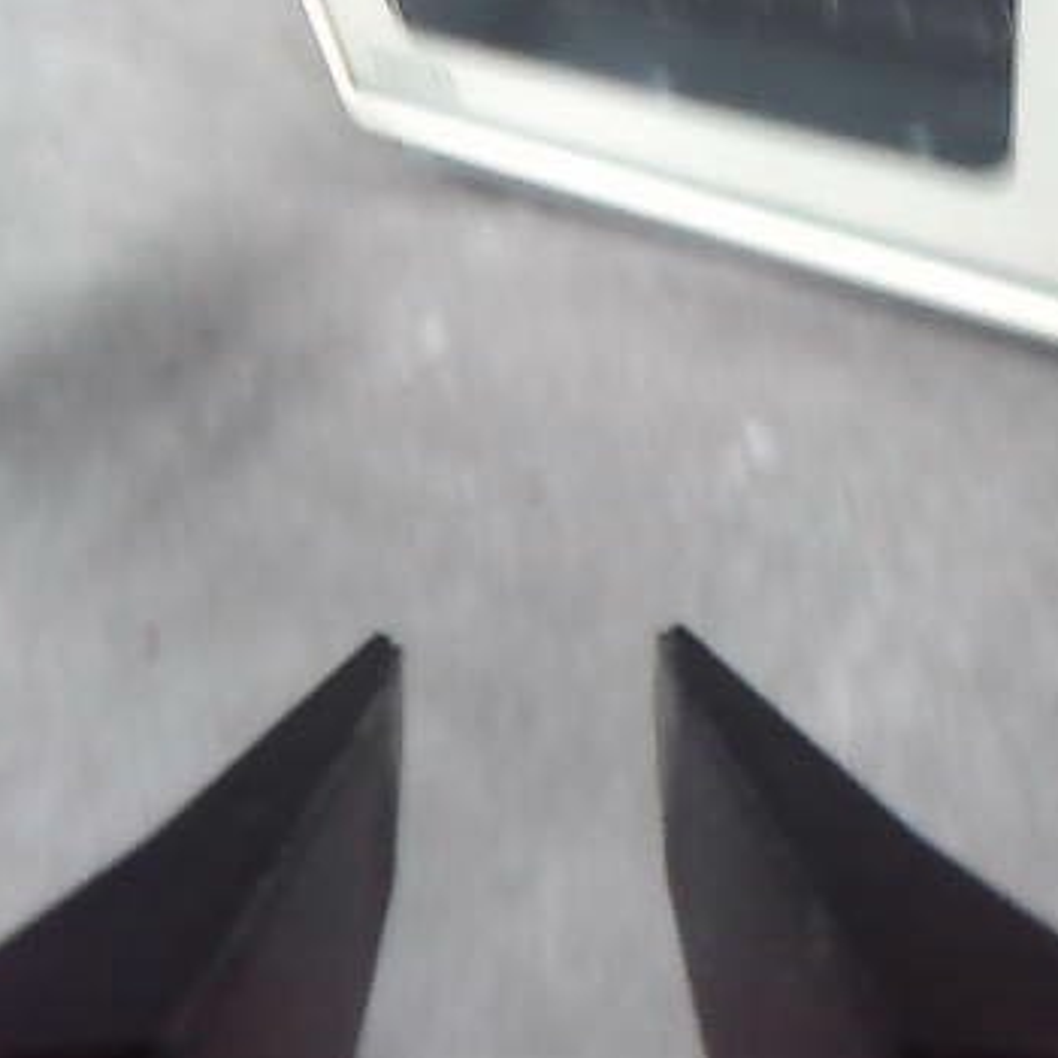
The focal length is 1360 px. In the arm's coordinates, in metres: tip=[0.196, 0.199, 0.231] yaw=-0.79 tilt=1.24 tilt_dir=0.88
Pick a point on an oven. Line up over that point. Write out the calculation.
Oven: pixel (863, 22)
Where the gripper would land: below the picture
Gap right in the picture: about 0.064 m
Gap up in the picture: about 0.242 m
Picture right, in the arm's axes = (cos(yaw), sin(yaw)) = (cos(-0.79), sin(-0.79)) = (0.704, -0.710)
Picture up, in the arm's axes = (-sin(yaw), cos(yaw)) = (0.710, 0.704)
Move = gap right * picture right + gap up * picture up = 0.064 * (0.704, -0.710) + 0.242 * (0.710, 0.704) = (0.217, 0.125) m
New position = tip + move = (0.196, 0.199) + (0.217, 0.125) = (0.413, 0.324) m
Length of the move = sqrt(0.217^2 + 0.125^2) = 0.250 m
Lined up already (within 0.02 m)? 0.250 >= 0.02, so no
